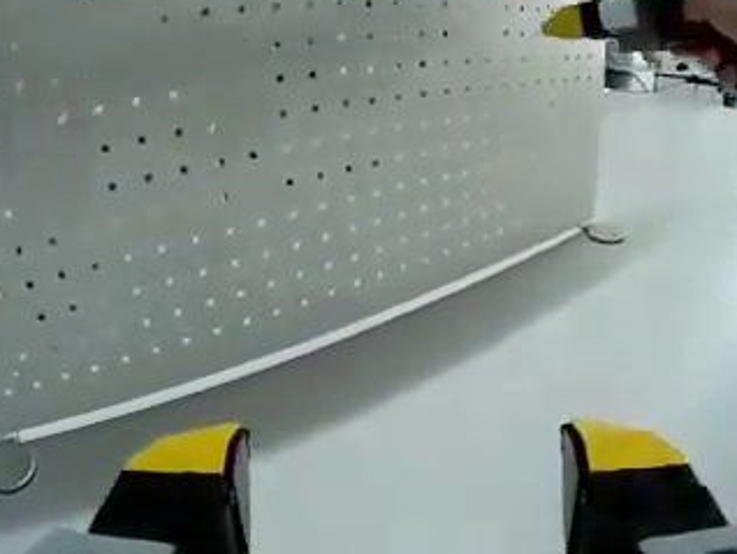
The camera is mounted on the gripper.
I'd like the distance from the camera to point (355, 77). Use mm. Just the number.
353
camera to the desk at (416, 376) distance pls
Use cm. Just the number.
39.3
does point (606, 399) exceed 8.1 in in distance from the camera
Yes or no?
Yes
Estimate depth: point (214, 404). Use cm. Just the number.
37.0
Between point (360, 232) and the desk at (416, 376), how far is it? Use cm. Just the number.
12.8
